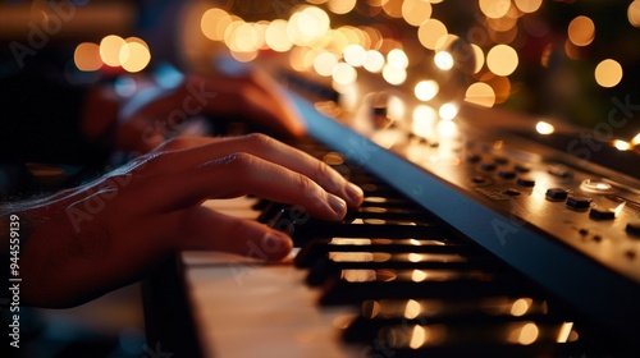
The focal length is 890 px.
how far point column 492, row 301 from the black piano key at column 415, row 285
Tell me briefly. It comes to 3.3 centimeters.
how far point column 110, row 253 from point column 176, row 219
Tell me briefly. It comes to 3.7 centimeters.
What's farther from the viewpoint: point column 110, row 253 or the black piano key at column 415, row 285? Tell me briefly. Farther: point column 110, row 253
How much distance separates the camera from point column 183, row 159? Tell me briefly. That's 47.3 centimeters.
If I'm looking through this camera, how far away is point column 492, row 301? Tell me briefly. Depth: 37.8 centimeters.
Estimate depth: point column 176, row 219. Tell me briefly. 45.0 centimeters.
